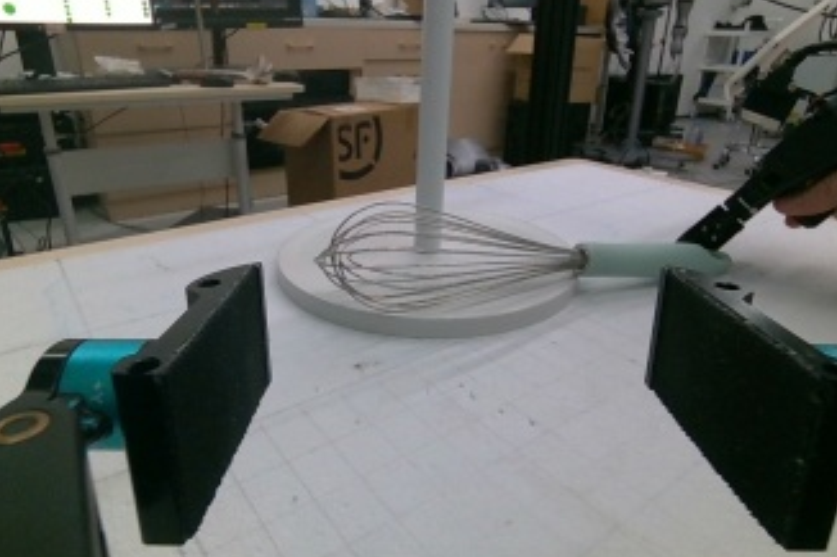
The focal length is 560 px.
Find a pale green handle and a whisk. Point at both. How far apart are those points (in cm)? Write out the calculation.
Pale green handle: pixel (614, 260), depth ≈ 36.6 cm
Whisk: pixel (483, 265), depth ≈ 37.6 cm
Gap across the image ≈ 8.5 cm
Depth gap = 37.6 - 36.6 = 1.0 cm
Straight-line distance = √(gap across the image² + depth gap²) = √(8.5² + 1.0²) = 8.6 cm
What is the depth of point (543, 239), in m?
0.421
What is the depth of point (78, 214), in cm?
248.9
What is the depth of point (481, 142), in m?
3.317
